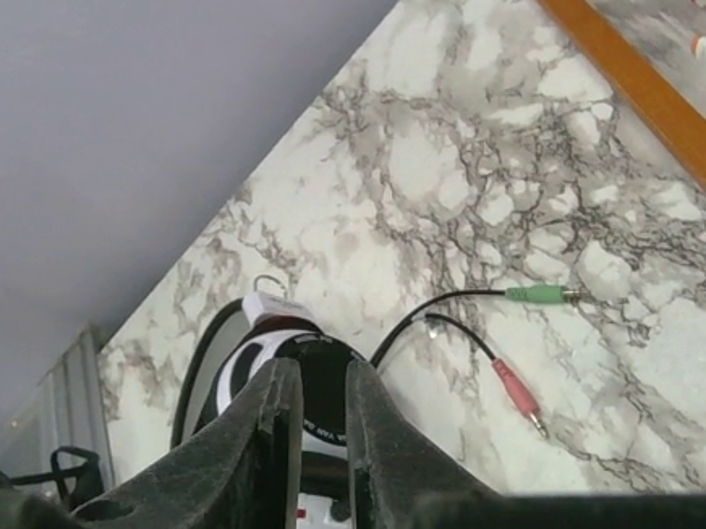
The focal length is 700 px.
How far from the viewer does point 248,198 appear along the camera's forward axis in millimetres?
655

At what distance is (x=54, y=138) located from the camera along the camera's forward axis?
0.644 m

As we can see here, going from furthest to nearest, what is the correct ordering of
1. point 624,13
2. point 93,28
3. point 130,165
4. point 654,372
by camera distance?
point 130,165 > point 93,28 > point 624,13 > point 654,372

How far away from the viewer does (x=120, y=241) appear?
71.6cm

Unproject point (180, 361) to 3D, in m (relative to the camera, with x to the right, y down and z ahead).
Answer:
(-0.146, 0.082, 0.589)

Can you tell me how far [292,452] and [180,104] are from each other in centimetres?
59.1

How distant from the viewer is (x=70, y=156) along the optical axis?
65.6 cm

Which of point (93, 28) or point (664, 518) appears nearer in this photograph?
point (664, 518)

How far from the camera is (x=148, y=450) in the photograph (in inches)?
21.79

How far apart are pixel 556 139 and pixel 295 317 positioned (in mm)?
188

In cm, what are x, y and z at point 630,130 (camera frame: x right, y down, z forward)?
(15.2, -7.4, 38.8)

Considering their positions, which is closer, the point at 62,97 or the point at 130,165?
the point at 62,97

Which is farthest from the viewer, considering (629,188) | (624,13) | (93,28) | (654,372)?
(93,28)

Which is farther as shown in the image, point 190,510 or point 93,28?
point 93,28

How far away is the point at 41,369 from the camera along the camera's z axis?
0.750m

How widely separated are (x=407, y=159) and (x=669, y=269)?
229 mm

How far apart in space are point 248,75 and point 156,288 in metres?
0.228

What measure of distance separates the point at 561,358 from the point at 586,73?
0.628ft

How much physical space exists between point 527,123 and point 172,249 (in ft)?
1.400

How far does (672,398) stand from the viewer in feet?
0.977

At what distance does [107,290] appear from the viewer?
0.735 meters

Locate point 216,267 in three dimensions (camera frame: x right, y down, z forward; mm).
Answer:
(-123, 3, 631)

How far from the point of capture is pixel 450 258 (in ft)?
1.419
